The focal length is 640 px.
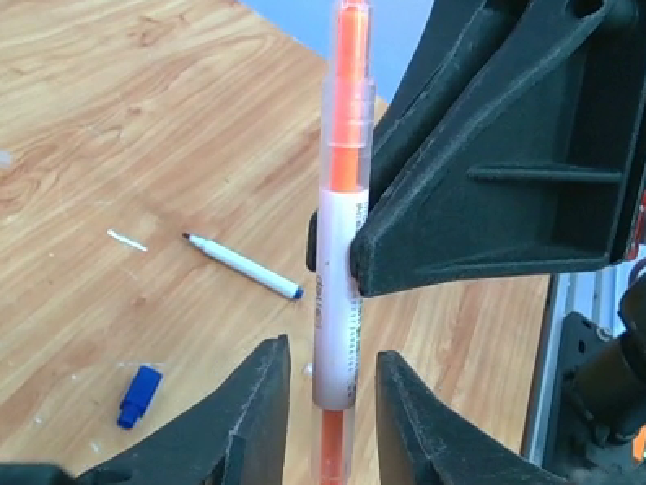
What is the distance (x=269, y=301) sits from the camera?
41.9 cm

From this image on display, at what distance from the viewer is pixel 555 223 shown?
0.552 feet

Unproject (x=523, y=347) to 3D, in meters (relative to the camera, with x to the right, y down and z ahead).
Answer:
(0.162, 0.085, 0.509)

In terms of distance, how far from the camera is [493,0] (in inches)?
6.23

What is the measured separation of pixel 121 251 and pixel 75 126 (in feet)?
0.378

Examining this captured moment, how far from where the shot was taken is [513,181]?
15.1 centimetres

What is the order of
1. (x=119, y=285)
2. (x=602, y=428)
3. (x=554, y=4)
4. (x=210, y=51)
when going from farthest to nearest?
1. (x=210, y=51)
2. (x=602, y=428)
3. (x=119, y=285)
4. (x=554, y=4)

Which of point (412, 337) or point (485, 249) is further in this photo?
point (412, 337)

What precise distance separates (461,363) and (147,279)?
232mm

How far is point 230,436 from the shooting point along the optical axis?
8.9 cm

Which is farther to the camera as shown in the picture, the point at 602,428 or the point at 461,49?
the point at 602,428

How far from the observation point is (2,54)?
46.6 cm

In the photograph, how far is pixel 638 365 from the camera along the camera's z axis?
0.434 m

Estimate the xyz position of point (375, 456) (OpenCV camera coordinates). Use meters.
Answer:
(0.031, 0.127, 0.372)

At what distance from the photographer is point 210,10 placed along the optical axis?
65.4cm

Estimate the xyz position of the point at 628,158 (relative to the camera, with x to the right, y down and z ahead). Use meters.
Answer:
(0.076, -0.021, 0.157)

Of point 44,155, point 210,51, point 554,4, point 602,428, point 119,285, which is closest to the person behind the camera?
point 554,4

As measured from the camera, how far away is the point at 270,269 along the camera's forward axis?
0.440m

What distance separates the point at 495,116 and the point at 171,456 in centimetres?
9.5

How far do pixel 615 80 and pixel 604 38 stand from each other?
1.1 cm

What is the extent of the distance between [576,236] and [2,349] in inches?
10.89

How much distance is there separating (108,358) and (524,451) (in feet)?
0.929
